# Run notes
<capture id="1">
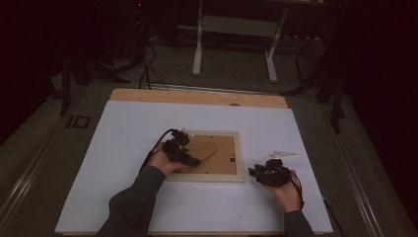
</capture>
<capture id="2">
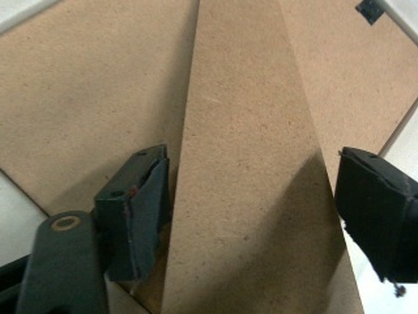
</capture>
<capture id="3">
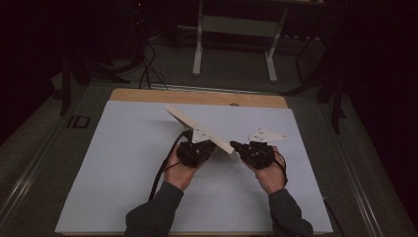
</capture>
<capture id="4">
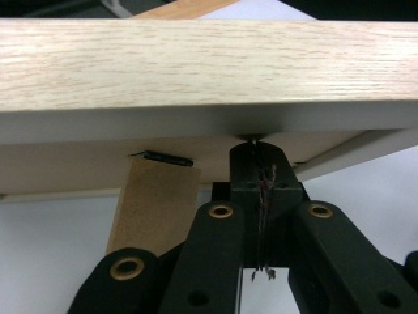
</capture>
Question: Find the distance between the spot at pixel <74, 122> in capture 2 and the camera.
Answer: Approximately 4.0 in

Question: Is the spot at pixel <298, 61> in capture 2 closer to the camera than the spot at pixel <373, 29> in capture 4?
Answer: No

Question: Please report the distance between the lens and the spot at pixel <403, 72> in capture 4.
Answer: Approximately 2.5 in

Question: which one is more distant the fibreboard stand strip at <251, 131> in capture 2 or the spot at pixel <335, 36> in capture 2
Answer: The spot at pixel <335, 36> in capture 2

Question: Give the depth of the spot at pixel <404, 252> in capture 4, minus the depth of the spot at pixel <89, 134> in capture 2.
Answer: 4.5 in

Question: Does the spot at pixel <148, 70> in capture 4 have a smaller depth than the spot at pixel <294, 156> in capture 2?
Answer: Yes

